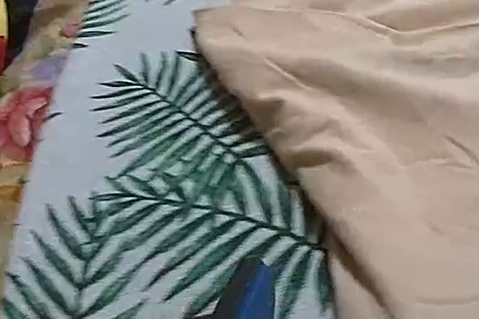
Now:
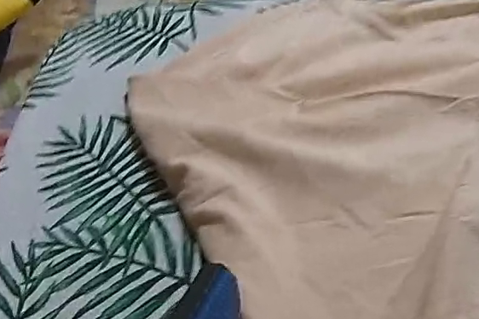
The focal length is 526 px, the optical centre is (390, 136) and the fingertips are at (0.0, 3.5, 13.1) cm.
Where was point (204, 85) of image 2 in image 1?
[285, 16]
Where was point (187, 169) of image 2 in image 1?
[280, 103]
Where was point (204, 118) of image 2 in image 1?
[293, 49]
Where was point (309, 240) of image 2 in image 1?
[426, 180]
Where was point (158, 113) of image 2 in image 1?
[237, 45]
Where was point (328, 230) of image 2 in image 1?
[445, 170]
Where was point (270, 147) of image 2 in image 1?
[374, 79]
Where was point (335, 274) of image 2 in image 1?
[459, 217]
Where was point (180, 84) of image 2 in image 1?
[256, 15]
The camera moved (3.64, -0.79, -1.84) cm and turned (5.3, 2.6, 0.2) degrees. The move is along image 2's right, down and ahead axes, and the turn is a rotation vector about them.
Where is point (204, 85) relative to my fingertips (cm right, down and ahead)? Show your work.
Match in image 1: (285, 16)
Lens distortion: too large to triangulate
Depth by eye: about 26.3 cm
Right of the camera: about -9.7 cm
Down from the camera: about -2.7 cm
From the fingertips = (right, down, depth) - fingertips = (-9.7, -2.7, 26.3) - (0.0, 3.5, 13.1) = (-9.7, -6.2, 13.2) cm
Between the fingers? no
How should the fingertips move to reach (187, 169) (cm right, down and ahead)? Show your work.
Match in image 1: (280, 103)
Lens distortion: too large to triangulate
Depth by eye: about 21.5 cm
Right of the camera: about -8.8 cm
Down from the camera: about 1.4 cm
From the fingertips = (right, down, depth) - fingertips = (-8.8, 1.4, 21.5) - (0.0, 3.5, 13.1) = (-8.8, -2.1, 8.4) cm
Between the fingers? no
